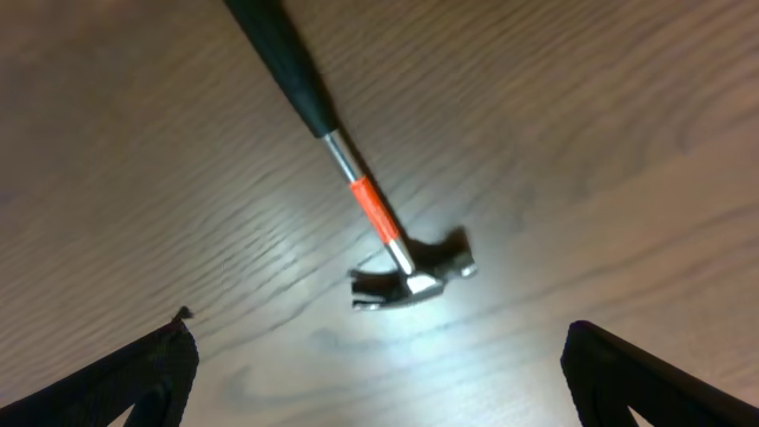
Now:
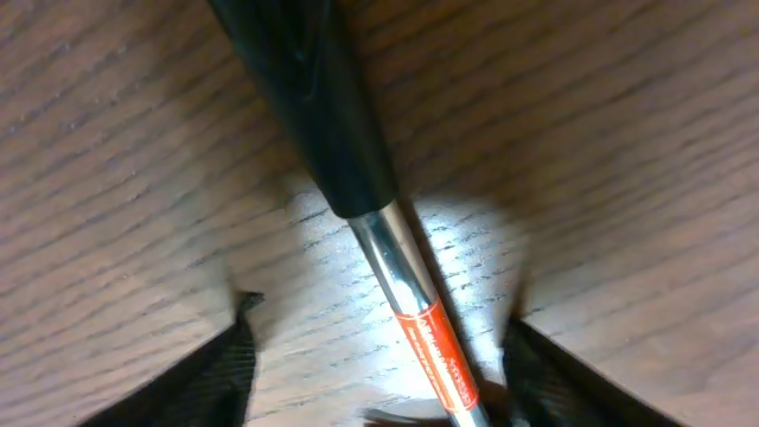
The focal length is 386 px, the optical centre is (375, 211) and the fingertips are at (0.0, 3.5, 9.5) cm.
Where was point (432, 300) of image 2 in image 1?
[360, 175]
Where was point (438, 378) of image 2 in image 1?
[374, 219]
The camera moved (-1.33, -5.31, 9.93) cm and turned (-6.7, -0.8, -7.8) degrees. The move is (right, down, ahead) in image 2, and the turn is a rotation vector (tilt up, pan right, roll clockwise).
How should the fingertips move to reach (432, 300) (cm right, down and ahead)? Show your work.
Same point in image 1: (360, 175)
Lens distortion: small
With the camera's turn undone = (360, 175) rotated by (6.7, 0.8, 7.8) degrees = (373, 128)
Shift in y = 128 - 300 = -172 px
Pixels from centre = 128 - 211 = -83 px
Depth = (focal length * move down - pixels from centre * move ahead) / shift = (386 * (-5.31) - (-83) * 9.93) / (-172) = (-2049.66 - (-824.19)) / (-172) = -1225.47 / (-172) = 7.1 cm
Right of the camera = (x - centre x) * depth / focal length = (432 - 375) * 7.1 / 386 = 1.0 cm
Down from the camera = (y - centre y) * depth / focal length = (300 - 211) * 7.1 / 386 = 1.6 cm
Offset = (right, down, depth) - fingertips = (1.0, 1.6, 7.1) - (0.0, 3.5, 9.5) = (1.0, -1.9, -2.4) cm
If I closed now, would that point be between the fingertips? no
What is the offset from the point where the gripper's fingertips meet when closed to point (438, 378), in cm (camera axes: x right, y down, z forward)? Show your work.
Same point in image 1: (374, 219)
Lens distortion: small
With the camera's turn undone = (374, 219) rotated by (6.7, 0.8, 7.8) degrees = (381, 174)
Shift in y = 174 - 378 = -204 px
Pixels from centre = 174 - 211 = -37 px
Depth = (focal length * move down - pixels from centre * move ahead) / shift = (386 * (-5.31) - (-37) * 9.93) / (-204) = (-2049.66 - (-367.41)) / (-204) = -1682.25 / (-204) = 8.2 cm
Right of the camera = (x - centre x) * depth / focal length = (438 - 375) * 8.2 / 386 = 1.3 cm
Down from the camera = (y - centre y) * depth / focal length = (378 - 211) * 8.2 / 386 = 3.5 cm
Offset = (right, down, depth) - fingertips = (1.3, 3.5, 8.2) - (0.0, 3.5, 9.5) = (1.3, 0.0, -1.3) cm
If I closed now, would that point be between the fingertips? yes
